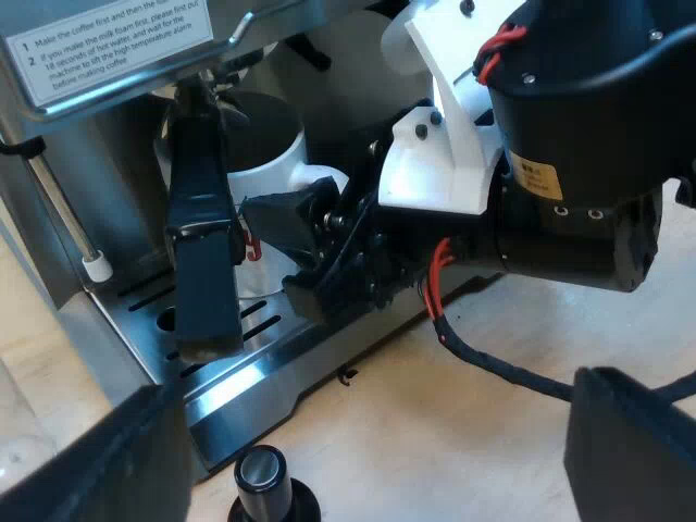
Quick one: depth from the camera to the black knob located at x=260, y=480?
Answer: about 303 mm
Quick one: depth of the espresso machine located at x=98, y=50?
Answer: about 221 mm
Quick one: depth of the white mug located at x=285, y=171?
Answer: about 339 mm
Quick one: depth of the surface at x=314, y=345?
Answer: about 380 mm
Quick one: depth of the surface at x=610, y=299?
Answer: about 467 mm
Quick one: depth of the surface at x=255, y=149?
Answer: about 347 mm
